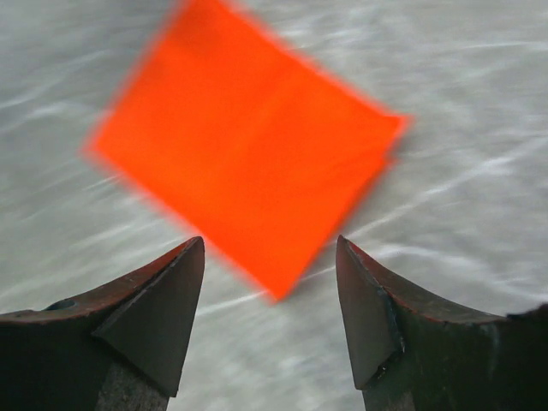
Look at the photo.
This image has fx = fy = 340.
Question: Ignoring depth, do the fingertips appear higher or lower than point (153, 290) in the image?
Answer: higher

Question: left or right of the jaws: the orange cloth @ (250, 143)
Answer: left

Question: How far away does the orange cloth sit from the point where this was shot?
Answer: 31.4 centimeters

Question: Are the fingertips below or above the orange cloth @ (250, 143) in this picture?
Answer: below

